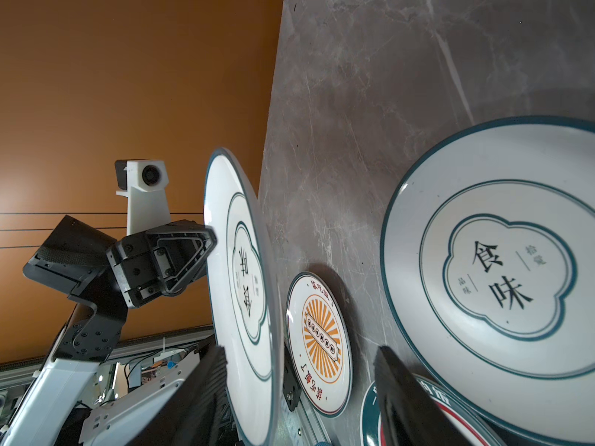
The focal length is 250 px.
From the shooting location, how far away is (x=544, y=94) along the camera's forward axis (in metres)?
0.150

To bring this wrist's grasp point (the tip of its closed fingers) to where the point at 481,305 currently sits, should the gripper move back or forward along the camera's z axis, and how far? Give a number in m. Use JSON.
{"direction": "forward", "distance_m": 0.084}

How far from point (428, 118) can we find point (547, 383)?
0.190 metres

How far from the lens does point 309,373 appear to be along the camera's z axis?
0.398 metres

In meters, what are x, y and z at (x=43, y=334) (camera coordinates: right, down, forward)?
(-0.613, 0.253, 0.616)

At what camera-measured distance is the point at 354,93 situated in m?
0.304

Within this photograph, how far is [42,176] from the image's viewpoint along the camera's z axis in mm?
493

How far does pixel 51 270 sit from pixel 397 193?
381mm

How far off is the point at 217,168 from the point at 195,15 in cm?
45.8

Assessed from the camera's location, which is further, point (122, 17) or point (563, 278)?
point (122, 17)

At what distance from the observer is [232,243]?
0.212 meters

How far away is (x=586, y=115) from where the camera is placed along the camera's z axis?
135 mm

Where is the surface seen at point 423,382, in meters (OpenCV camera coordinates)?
(0.103, 0.123, 0.209)

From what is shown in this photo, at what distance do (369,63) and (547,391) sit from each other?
0.991 ft

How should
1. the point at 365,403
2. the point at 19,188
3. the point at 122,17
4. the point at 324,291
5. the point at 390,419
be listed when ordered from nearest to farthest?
the point at 390,419
the point at 365,403
the point at 324,291
the point at 122,17
the point at 19,188

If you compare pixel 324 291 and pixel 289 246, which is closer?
pixel 324 291

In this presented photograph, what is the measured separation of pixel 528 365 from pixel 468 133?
0.143m

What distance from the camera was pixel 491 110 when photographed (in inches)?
6.91

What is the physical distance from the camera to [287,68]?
479 millimetres

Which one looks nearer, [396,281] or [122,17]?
[396,281]

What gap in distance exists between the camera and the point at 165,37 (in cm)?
47.3

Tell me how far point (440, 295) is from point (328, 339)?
0.620 ft

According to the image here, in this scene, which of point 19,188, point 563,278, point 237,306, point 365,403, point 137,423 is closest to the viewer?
point 563,278

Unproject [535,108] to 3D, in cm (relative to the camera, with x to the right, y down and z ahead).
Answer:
(14.9, -6.7, 15.4)

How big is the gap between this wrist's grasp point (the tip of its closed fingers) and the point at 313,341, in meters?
0.319

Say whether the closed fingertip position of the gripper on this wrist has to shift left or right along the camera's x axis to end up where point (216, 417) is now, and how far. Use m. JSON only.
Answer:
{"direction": "left", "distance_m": 0.027}

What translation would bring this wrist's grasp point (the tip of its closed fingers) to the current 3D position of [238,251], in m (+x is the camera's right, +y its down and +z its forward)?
(-0.047, -0.026, 0.107)
